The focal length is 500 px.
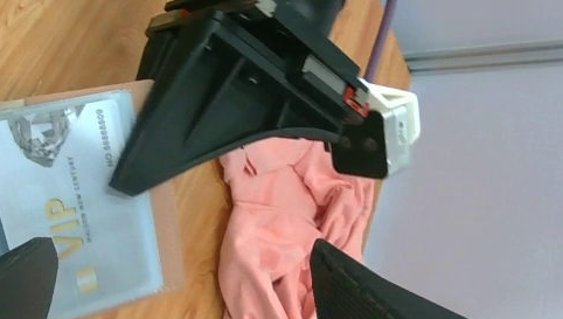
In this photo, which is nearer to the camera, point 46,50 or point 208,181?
point 46,50

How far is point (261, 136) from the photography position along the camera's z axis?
0.797ft

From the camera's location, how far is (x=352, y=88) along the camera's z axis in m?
0.257

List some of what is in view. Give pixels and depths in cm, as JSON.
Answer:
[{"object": "whitish credit card", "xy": [57, 198], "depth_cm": 19.2}]

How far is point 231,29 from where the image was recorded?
21.3cm

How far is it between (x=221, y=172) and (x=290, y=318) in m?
0.166

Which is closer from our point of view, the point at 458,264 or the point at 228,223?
the point at 228,223

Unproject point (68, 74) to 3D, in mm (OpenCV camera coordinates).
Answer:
(-151, -61, 341)

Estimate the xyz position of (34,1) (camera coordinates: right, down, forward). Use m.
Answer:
(-0.164, -0.106, 0.317)

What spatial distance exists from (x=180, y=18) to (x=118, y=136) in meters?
0.063

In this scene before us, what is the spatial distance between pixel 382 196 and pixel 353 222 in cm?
26.9

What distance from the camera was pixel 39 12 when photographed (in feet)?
1.048

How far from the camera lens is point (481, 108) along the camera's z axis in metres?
0.887

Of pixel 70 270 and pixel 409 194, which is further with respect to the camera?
pixel 409 194

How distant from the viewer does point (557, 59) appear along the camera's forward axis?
868mm

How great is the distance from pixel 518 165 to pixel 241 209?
505 millimetres

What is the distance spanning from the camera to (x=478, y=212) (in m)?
0.795

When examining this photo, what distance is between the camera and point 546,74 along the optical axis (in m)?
0.871
